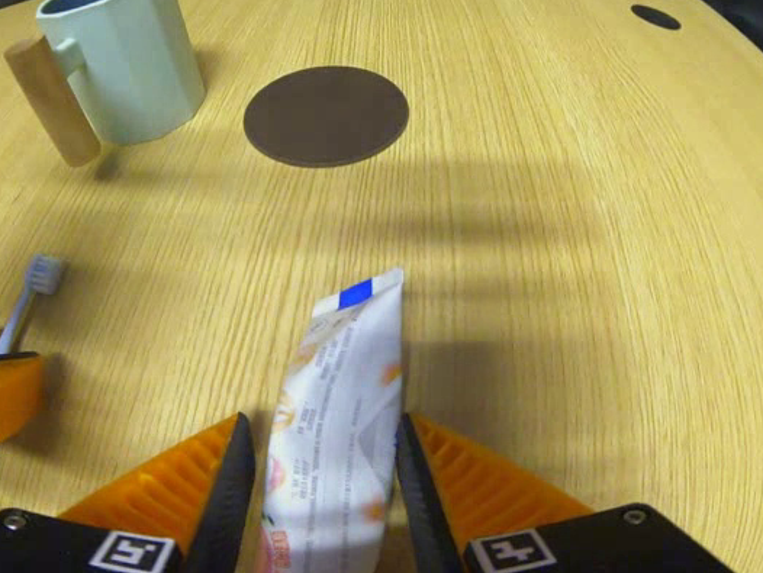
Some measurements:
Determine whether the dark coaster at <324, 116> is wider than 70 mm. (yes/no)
yes
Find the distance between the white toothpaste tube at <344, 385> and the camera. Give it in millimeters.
135 mm
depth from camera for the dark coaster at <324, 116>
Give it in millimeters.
246 mm
